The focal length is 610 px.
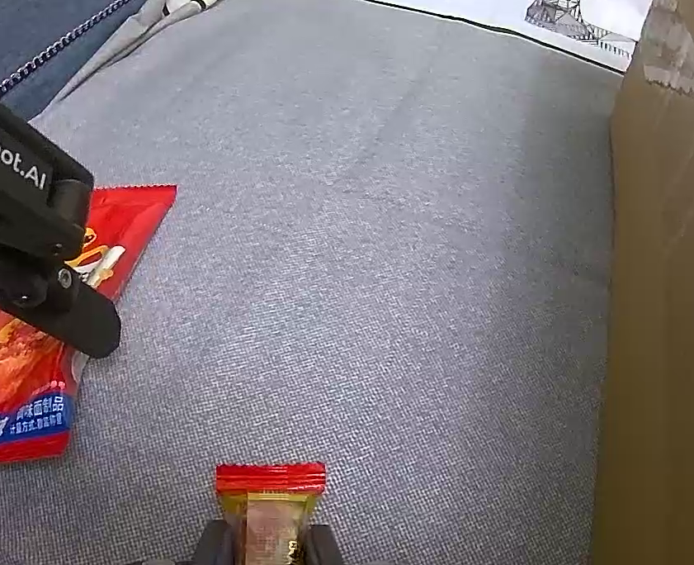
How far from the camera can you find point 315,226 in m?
0.250

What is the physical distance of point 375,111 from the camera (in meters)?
0.310

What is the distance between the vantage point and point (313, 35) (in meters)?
0.366

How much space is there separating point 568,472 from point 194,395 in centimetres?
12.7

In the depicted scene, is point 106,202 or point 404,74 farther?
point 404,74

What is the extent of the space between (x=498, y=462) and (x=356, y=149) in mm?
160

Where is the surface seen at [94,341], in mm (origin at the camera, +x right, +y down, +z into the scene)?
(-72, 16, 166)

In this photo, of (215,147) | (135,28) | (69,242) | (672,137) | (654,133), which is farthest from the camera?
(135,28)

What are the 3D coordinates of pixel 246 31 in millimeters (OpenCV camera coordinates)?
(-59, -163, 372)

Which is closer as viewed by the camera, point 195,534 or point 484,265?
point 195,534

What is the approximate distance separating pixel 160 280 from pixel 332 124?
12.4cm

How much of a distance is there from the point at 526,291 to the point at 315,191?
0.097 m

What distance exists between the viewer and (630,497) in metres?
0.154

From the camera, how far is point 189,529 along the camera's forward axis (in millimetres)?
163

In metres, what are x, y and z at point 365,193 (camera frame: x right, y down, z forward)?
(0.008, -0.038, 0.266)

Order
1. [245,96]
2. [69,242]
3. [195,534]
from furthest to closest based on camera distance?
[245,96] > [195,534] > [69,242]

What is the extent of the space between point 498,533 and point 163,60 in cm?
31.3

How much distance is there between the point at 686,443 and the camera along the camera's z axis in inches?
5.05

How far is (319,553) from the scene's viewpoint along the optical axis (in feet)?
0.356

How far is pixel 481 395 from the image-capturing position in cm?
20.5

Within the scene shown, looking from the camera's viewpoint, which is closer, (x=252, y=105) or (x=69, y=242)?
(x=69, y=242)

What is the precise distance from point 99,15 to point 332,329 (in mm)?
252

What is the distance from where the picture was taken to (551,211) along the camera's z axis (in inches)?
10.65
